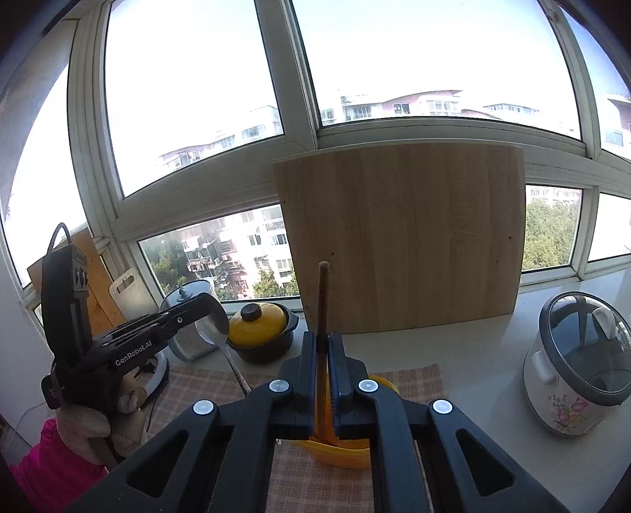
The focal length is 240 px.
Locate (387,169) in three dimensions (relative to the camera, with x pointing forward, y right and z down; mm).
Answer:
(419, 134, -200)

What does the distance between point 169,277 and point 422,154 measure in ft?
2.824

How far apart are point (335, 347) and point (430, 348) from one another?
46.3 centimetres

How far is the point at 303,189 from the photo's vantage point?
0.462 meters

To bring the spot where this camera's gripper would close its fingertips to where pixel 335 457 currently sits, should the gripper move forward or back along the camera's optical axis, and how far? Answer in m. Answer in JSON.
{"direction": "forward", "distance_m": 0.118}

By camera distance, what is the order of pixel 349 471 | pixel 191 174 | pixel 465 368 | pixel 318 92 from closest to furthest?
pixel 349 471 < pixel 465 368 < pixel 318 92 < pixel 191 174

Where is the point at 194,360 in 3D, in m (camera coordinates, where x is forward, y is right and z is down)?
(0.575, -0.338, 0.235)

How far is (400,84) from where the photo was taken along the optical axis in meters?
0.404

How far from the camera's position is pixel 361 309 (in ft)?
1.793

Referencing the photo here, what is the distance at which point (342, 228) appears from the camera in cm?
48.0

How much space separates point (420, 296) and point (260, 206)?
0.433 meters

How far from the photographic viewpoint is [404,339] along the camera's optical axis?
0.523 meters

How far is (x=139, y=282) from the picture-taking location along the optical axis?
0.709m

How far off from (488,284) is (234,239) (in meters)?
0.678

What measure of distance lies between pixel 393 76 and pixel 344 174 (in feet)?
0.944

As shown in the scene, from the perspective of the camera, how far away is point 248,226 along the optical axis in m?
0.636

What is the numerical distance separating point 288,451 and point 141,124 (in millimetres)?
886

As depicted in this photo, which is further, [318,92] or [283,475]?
[318,92]

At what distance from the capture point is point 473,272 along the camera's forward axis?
1.528ft

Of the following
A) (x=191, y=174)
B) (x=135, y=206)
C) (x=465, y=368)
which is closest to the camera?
(x=465, y=368)

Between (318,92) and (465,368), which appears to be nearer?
(465,368)

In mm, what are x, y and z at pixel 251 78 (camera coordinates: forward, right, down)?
(403, -151, -445)

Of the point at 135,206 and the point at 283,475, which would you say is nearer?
the point at 283,475

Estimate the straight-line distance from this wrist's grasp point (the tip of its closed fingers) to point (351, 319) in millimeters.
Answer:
444

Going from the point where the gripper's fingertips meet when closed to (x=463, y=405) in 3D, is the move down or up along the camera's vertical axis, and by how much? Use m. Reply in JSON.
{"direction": "down", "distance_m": 0.202}

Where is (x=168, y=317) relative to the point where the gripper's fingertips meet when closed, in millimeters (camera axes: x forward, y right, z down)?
(41, -124, -1)

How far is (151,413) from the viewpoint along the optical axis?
0.413m
